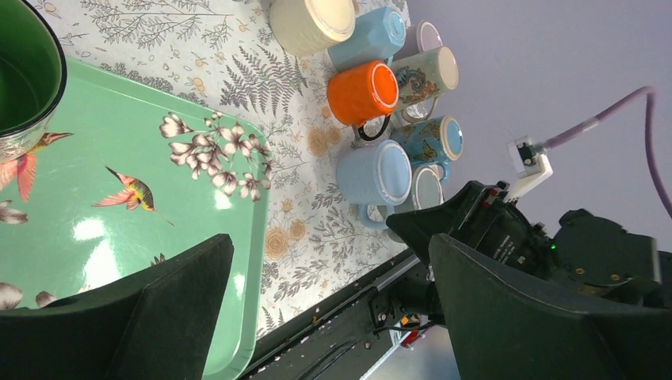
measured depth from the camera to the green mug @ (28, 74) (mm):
269
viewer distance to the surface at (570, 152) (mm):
688
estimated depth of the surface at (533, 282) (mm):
89
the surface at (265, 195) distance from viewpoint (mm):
435
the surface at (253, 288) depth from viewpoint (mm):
415
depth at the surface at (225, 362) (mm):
390
